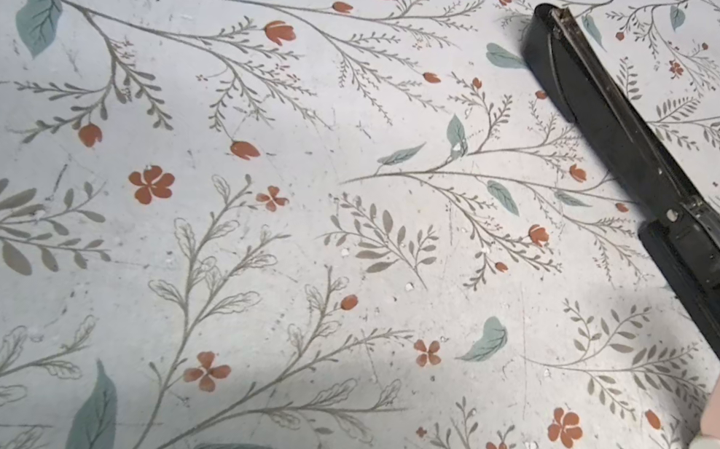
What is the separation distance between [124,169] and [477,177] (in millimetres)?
156

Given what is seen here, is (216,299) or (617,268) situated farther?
(617,268)

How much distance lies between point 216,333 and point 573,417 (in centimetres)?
15.1

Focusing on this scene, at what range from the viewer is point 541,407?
0.196m

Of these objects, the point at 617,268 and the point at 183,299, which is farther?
the point at 617,268

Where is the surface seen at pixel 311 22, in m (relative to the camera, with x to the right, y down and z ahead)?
(-0.021, -0.098, 0.295)

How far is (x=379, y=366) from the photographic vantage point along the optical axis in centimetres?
20.0

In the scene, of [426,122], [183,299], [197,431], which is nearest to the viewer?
[197,431]

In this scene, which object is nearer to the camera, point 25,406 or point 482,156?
point 25,406

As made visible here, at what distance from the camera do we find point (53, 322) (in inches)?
7.76

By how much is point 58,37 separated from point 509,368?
0.782 ft

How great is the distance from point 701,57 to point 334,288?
338mm

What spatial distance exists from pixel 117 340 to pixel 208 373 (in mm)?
32

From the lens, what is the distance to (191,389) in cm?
18.9

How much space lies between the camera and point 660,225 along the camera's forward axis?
0.246m

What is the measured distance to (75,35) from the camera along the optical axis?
10.44 inches

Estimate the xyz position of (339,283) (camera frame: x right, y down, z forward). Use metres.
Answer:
(-0.007, 0.024, 0.217)

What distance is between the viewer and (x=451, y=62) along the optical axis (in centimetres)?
29.9

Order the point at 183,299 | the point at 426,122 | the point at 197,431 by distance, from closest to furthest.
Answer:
the point at 197,431 → the point at 183,299 → the point at 426,122

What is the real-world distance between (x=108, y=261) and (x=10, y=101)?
7.8cm

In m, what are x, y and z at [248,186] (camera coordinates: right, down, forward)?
(-0.045, -0.013, 0.236)

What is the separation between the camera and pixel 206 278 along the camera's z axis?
21.2 centimetres

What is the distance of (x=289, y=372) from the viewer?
19.5 centimetres
